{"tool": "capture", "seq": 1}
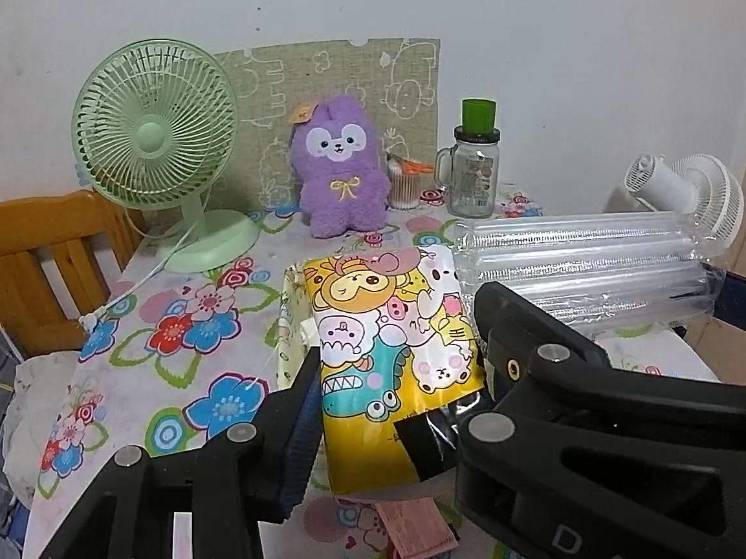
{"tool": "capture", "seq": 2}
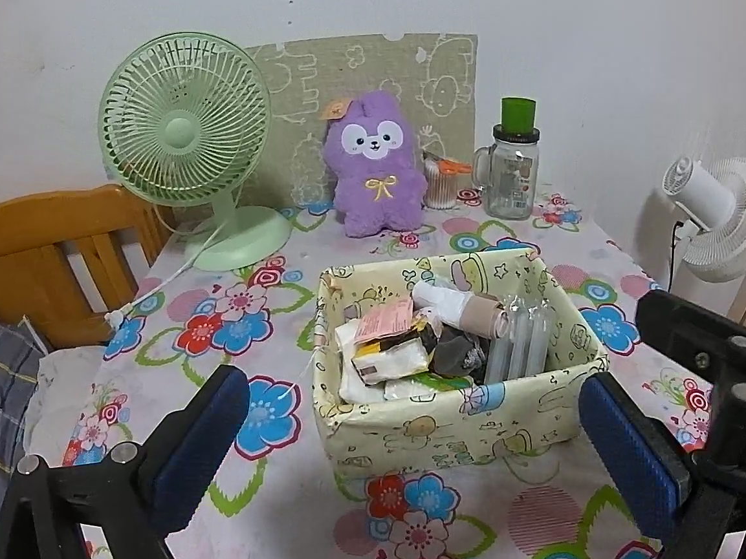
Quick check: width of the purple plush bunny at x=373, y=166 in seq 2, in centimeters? 12.7
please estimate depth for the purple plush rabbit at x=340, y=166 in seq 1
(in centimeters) 56.4
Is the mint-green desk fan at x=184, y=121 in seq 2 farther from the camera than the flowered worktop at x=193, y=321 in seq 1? Nope.
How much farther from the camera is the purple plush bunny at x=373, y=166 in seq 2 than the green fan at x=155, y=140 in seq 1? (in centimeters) 19.0
